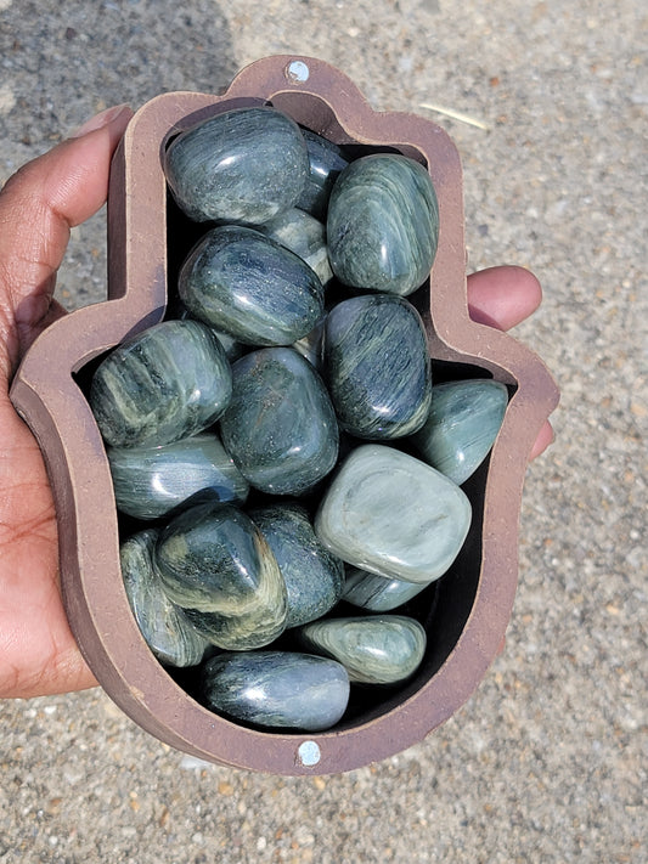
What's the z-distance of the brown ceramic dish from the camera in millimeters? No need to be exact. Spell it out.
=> three hundred fifteen millimetres
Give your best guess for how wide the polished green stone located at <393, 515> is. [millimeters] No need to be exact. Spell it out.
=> twenty-six millimetres
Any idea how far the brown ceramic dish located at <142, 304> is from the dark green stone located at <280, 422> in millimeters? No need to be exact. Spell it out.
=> forty millimetres
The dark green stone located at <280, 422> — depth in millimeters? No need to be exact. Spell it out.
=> three hundred six millimetres
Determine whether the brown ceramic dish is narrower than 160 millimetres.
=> yep
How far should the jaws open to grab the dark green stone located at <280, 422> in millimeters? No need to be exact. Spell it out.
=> twenty-four millimetres
